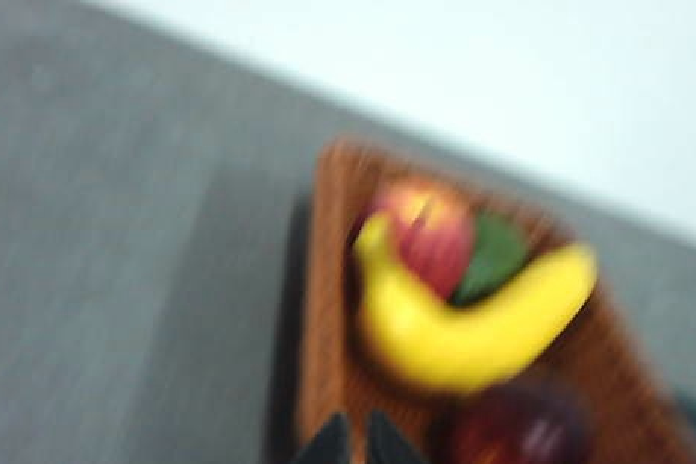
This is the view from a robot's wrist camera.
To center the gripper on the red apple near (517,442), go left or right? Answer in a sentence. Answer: Relative to the end effector, the red apple near (517,442) falls on the right.
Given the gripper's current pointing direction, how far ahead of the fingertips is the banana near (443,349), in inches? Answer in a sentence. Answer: The forward offset of the banana near (443,349) from the gripper's fingertips along the gripper's pointing direction is 7.6 inches.
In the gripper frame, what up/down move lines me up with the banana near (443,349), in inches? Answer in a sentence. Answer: The up/down move of the end effector in its own frame that lines it up with the banana near (443,349) is 3.3 inches down.
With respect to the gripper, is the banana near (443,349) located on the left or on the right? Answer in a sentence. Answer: The side of the gripper that the banana near (443,349) is on is the right.
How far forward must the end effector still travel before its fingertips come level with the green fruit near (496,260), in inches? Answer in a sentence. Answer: The approach-axis offset between the TCP and the green fruit near (496,260) is 11.5 inches.
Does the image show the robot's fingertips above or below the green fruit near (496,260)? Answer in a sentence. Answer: The robot's fingertips appear below the green fruit near (496,260) in the image.
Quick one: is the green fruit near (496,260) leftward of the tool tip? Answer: no
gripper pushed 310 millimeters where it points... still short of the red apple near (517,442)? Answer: no
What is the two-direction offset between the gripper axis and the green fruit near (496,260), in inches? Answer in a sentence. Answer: To line the gripper up with the green fruit near (496,260) in its own frame, it should move 3.3 inches to the right and 2.9 inches down.
